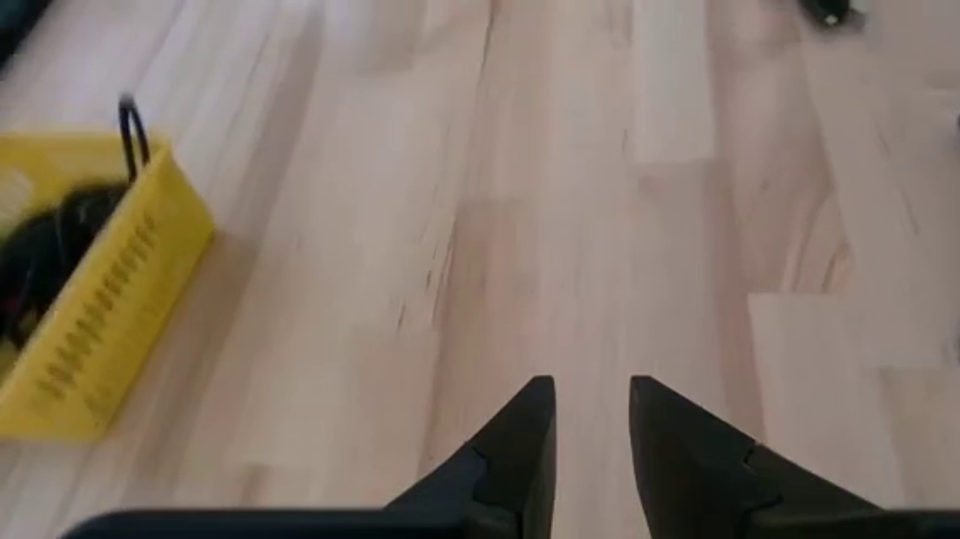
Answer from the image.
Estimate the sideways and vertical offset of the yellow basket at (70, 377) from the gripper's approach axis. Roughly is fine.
Move the gripper 0.22 m left and 0.05 m down.
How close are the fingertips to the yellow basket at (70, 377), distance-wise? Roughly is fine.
Distance is 0.25 m.
